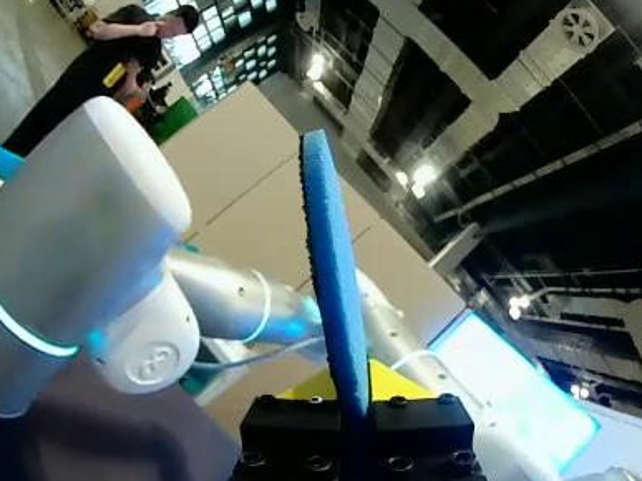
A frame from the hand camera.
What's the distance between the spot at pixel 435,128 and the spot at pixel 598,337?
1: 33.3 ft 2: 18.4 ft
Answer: 2
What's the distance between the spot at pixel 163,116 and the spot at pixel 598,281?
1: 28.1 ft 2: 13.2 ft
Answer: 1
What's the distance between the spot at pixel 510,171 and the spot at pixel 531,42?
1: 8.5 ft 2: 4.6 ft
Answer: 1
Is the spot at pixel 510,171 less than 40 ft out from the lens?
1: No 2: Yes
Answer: 2
